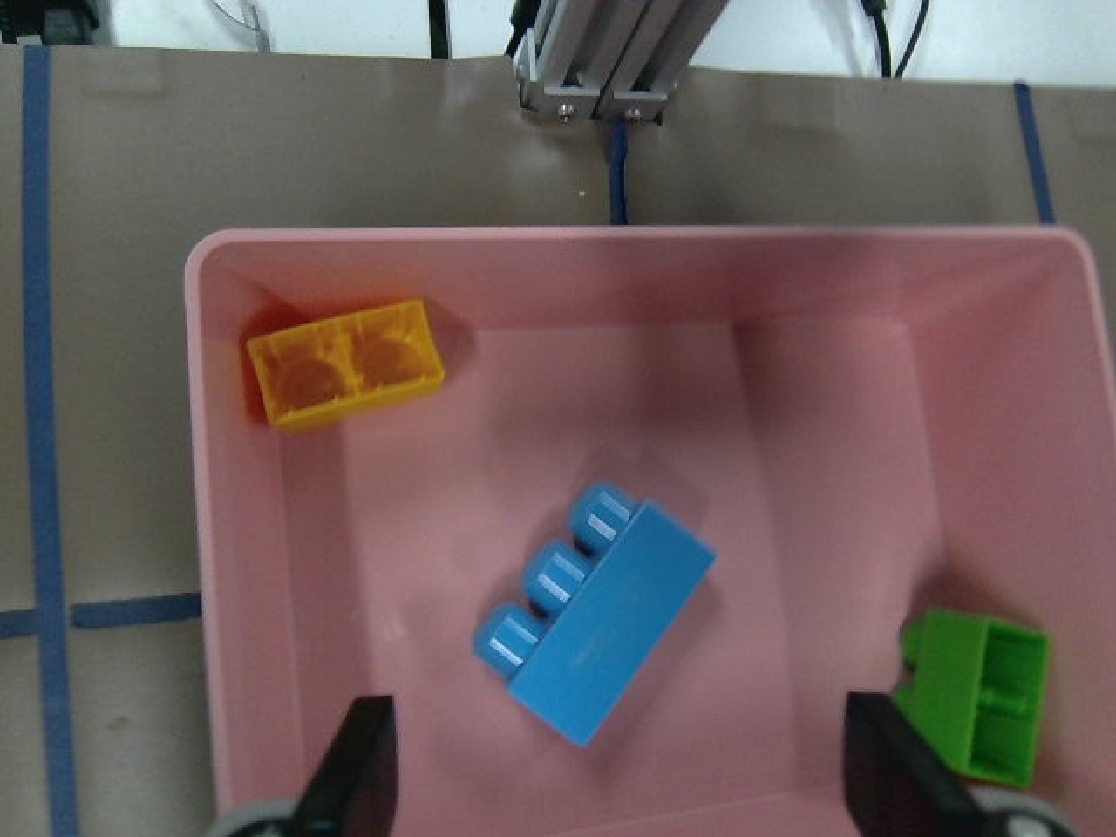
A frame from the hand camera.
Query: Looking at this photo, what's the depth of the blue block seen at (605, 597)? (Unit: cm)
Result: 32.3 centimetres.
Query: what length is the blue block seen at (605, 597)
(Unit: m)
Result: 0.093 metres.
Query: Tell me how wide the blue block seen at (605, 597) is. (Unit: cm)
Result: 5.9 centimetres.
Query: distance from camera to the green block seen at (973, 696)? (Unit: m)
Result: 0.330 metres.
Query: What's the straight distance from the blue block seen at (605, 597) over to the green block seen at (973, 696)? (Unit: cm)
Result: 15.7 centimetres.
